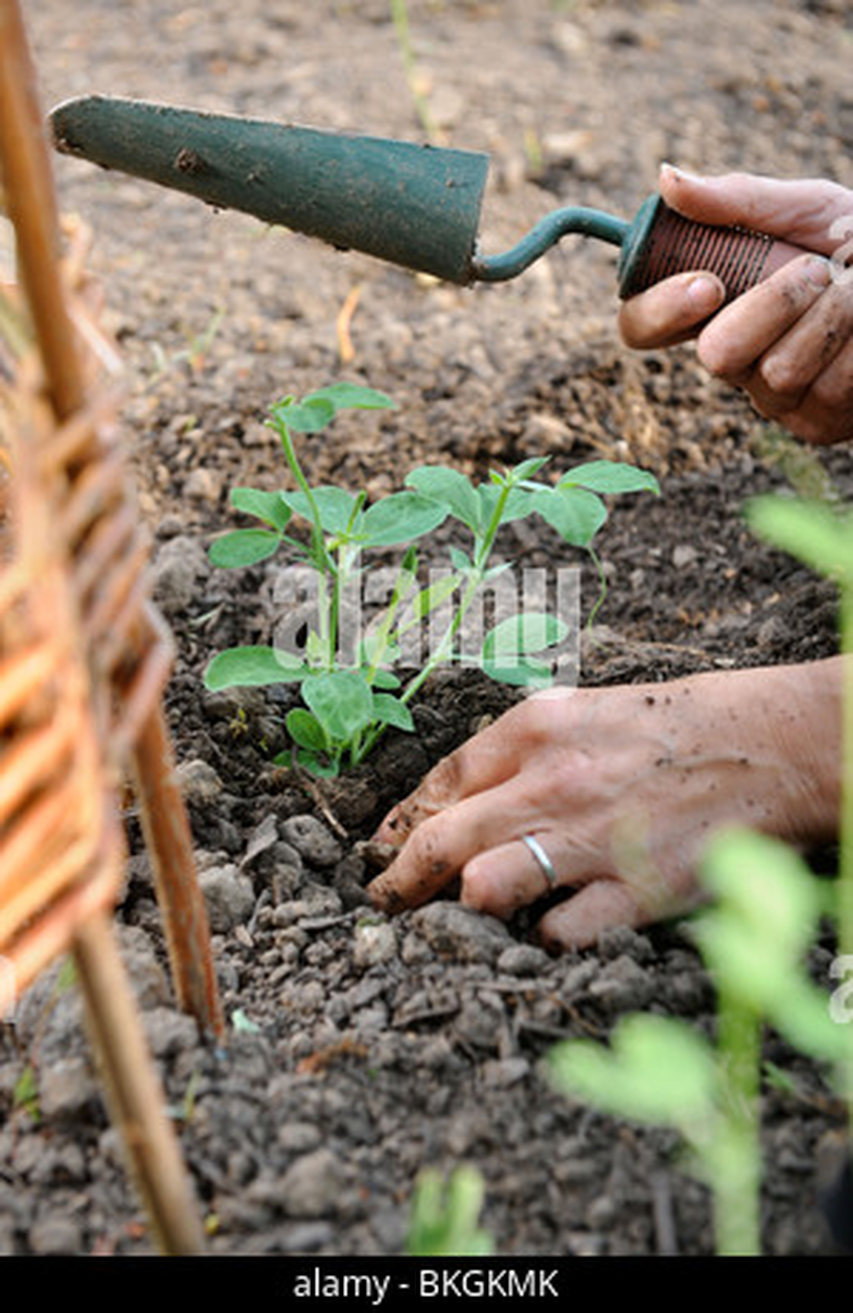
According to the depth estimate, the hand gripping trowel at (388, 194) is 695 mm from the camera.
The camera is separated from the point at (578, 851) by 624 mm.
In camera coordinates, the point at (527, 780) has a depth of 640 mm.
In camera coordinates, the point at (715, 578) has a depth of 818 mm.
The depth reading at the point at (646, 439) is 896 mm.
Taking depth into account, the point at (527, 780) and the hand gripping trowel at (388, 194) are 211 mm apart.
